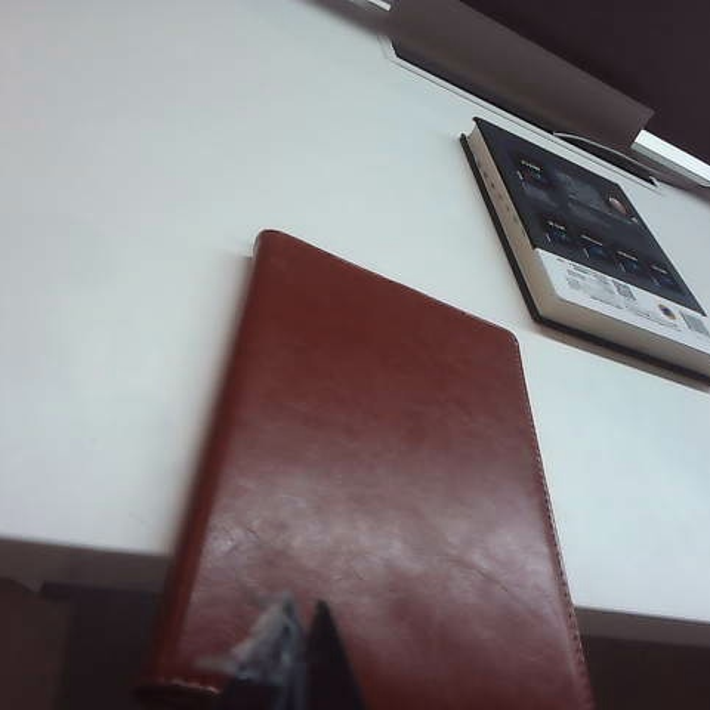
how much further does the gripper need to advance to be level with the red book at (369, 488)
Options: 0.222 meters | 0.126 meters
0.126 meters
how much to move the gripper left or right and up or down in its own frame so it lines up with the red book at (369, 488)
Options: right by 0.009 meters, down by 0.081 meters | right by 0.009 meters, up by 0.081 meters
right by 0.009 meters, down by 0.081 meters
